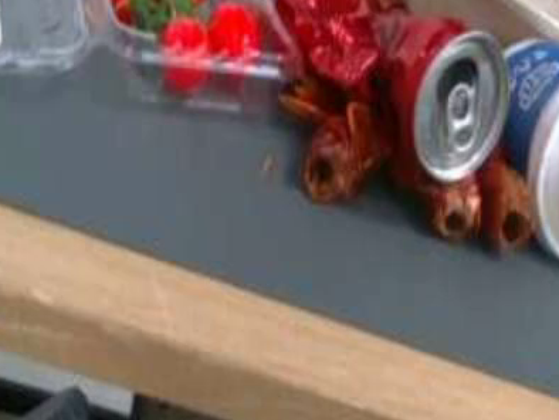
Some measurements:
[INFO] the spot at pixel column 463, row 36 camera depth (mm): 288
[INFO] lens-to-spot at pixel column 186, row 188 distance (mm): 281
[INFO] estimated depth of the spot at pixel column 373, row 148 (mm): 318
